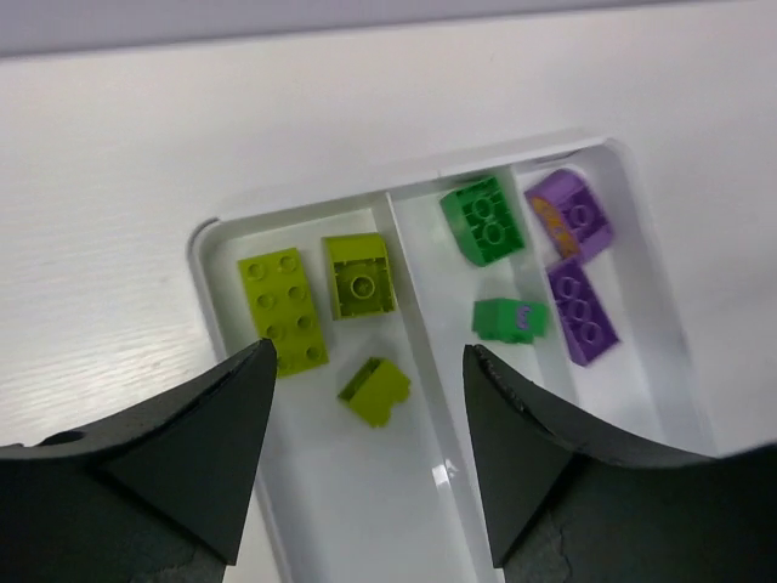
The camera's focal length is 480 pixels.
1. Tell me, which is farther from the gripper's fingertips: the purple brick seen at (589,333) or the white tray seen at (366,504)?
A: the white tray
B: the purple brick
B
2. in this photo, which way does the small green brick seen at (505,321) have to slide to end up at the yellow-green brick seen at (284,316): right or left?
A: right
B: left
B
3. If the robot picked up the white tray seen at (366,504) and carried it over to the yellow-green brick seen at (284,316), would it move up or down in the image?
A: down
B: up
B
